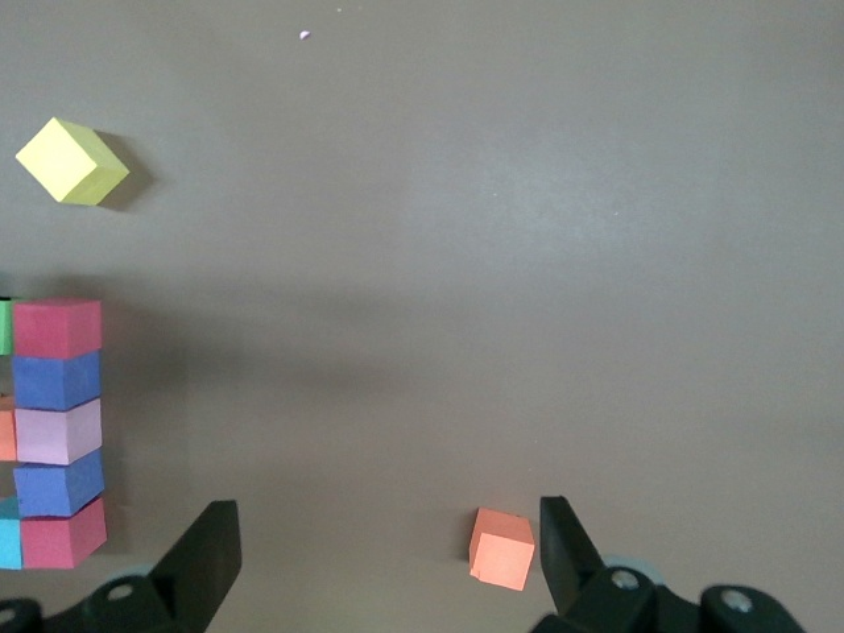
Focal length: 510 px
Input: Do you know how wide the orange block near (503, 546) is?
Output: 6.9 centimetres.
